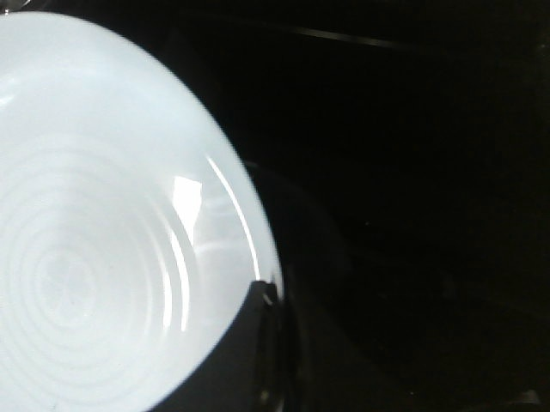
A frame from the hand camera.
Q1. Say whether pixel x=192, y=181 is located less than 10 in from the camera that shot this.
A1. yes

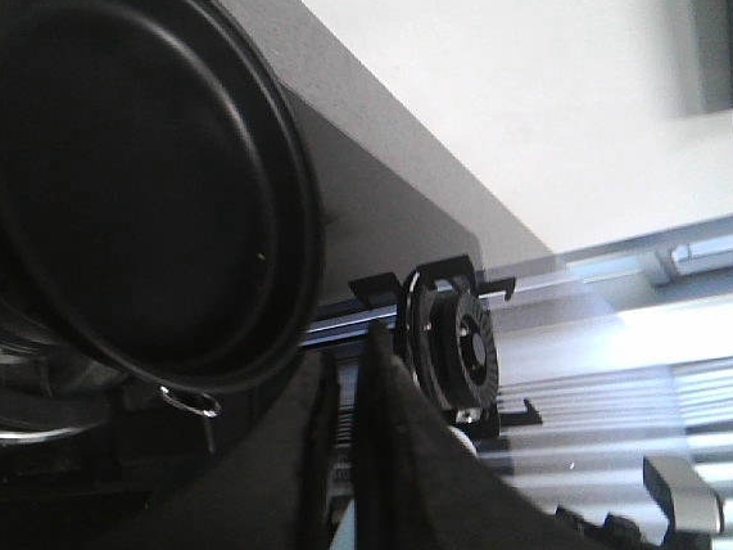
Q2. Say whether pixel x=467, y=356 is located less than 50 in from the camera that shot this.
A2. yes

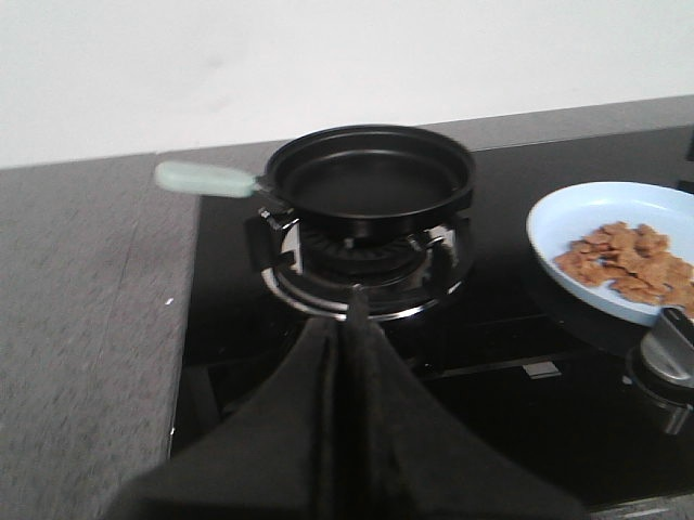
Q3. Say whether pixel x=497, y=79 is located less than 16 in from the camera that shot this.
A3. no

